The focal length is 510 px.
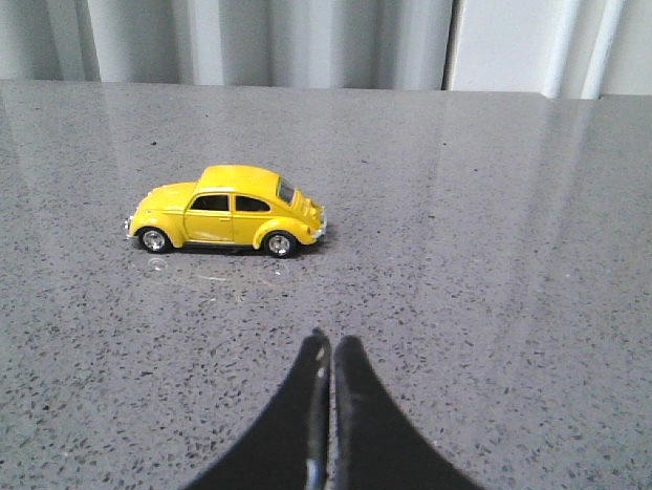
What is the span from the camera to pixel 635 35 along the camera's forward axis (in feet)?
1.972

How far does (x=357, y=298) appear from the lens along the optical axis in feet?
0.844

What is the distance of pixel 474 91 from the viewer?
631 millimetres

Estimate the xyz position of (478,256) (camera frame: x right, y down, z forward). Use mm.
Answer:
(88, 7, 296)

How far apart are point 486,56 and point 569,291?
43.0 cm

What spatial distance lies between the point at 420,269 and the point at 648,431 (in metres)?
0.126

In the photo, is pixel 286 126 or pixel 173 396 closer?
pixel 173 396

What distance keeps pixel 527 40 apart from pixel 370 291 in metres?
0.481

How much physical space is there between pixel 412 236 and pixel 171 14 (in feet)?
1.530

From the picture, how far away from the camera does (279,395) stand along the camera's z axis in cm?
8.8

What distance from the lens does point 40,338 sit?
228 millimetres

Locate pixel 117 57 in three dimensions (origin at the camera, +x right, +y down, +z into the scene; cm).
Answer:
(-25.0, -22.5, 61.8)

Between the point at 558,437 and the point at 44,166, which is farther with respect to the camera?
the point at 44,166

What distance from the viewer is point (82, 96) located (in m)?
0.559

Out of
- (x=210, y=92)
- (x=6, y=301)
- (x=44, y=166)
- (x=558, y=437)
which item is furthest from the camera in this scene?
(x=210, y=92)

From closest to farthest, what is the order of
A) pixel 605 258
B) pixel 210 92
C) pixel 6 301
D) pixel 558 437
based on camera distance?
pixel 558 437 < pixel 6 301 < pixel 605 258 < pixel 210 92

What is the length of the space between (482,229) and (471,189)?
2.41 inches

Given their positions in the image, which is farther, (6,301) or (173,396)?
(6,301)

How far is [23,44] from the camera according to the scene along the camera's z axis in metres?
0.622

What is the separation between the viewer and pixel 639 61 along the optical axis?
61.7 cm

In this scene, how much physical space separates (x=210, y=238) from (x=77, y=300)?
72 mm

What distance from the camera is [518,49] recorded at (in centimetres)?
60.8

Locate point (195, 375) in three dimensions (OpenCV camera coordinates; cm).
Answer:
(-5.3, 5.3, 21.1)
